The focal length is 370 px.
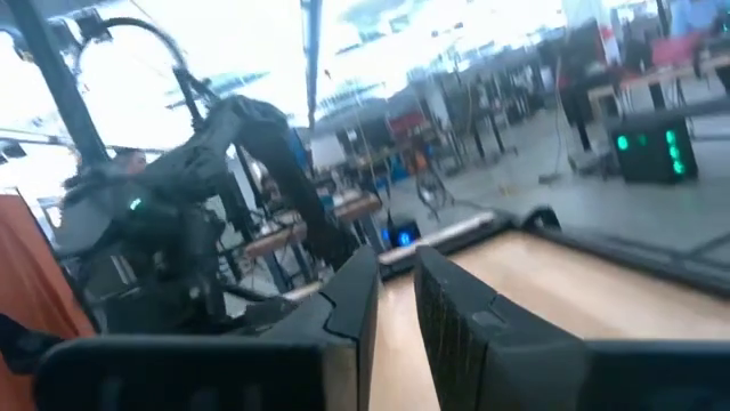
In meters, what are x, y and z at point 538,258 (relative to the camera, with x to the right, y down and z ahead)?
(0.295, 0.090, 0.621)

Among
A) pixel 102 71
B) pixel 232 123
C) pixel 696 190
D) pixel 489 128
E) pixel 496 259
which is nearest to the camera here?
pixel 232 123

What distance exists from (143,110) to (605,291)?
161.41 inches

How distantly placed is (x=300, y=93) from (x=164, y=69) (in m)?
1.37

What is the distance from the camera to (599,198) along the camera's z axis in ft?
10.60

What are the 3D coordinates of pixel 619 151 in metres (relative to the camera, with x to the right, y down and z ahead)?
(2.256, -0.474, 3.232)

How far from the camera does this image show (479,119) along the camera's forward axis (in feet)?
15.17

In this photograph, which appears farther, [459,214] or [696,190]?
[459,214]

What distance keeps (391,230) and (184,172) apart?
2.84 meters

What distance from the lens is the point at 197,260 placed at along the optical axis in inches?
13.92

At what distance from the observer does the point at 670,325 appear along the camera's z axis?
369mm

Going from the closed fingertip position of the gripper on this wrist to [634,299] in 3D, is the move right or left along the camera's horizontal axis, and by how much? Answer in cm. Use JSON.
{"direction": "right", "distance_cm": 30.5}

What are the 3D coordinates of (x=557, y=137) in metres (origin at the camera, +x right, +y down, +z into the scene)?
(2.382, -0.832, 4.538)

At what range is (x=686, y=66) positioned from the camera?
2.87m

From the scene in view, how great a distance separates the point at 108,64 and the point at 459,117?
12.353 ft

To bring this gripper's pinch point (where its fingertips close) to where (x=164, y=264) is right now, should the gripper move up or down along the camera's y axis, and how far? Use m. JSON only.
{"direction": "down", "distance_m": 0.037}

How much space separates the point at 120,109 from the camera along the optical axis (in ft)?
11.59

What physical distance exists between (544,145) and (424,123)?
152.6 centimetres

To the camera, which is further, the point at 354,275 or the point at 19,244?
the point at 19,244

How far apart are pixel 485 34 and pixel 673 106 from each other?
2.13m

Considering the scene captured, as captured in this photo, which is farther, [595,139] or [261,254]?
[595,139]

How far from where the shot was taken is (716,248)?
1.96 m

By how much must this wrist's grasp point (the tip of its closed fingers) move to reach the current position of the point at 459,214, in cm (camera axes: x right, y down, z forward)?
(97.8, 7.5, 374.2)

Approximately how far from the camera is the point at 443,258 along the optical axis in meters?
0.09

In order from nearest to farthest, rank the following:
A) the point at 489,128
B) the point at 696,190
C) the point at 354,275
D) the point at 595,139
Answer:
the point at 354,275 → the point at 696,190 → the point at 595,139 → the point at 489,128

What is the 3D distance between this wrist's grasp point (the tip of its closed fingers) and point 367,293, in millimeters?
36

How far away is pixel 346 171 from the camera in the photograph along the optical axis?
4.51m
